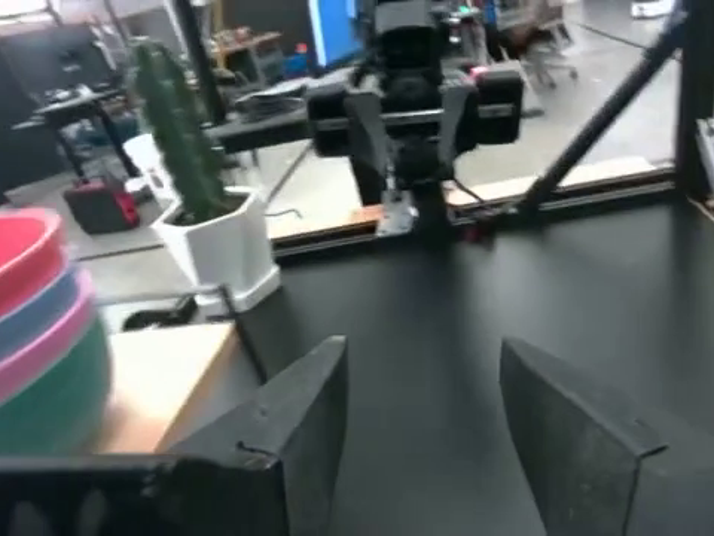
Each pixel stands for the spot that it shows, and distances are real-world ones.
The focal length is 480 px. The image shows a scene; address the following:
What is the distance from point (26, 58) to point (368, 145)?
5.132 metres

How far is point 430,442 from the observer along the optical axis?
413 mm

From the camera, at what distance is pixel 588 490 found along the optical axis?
68mm

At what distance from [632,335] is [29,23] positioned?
603.4 cm

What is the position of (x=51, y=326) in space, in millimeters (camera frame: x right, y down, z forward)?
(-149, 29, 241)

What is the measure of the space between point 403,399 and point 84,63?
515.2cm

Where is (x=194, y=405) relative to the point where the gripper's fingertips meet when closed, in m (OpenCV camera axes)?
(-0.122, 0.070, 0.211)

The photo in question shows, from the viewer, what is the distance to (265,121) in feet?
3.902

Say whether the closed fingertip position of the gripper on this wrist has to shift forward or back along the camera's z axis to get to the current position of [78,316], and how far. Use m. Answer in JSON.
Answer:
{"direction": "forward", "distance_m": 0.154}

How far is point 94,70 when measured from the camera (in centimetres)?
456.1

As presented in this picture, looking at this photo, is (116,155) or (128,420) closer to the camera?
(128,420)

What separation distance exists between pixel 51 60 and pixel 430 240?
492.4cm

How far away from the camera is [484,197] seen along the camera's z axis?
77.7 cm

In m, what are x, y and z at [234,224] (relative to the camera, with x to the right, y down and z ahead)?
(-0.159, -0.057, 0.640)

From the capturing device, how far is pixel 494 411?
425 millimetres

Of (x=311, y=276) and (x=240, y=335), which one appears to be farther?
(x=311, y=276)

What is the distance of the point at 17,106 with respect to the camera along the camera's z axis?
4914mm

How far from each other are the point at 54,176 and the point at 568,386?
245.02 inches

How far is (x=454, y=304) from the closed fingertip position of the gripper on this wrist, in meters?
0.484

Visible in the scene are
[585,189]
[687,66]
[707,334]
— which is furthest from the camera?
[585,189]

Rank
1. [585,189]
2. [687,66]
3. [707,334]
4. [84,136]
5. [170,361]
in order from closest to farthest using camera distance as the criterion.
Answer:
[170,361] → [707,334] → [687,66] → [585,189] → [84,136]

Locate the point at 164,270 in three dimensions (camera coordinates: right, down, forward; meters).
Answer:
(-1.251, 0.016, 3.202)

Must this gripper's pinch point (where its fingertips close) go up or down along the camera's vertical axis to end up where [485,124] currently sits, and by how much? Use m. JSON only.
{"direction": "up", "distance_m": 0.144}

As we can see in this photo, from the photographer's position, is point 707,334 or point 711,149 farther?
point 711,149

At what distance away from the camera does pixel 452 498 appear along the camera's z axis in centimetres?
36.4

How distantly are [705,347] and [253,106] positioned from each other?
1138 millimetres

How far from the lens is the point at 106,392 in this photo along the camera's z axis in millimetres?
289
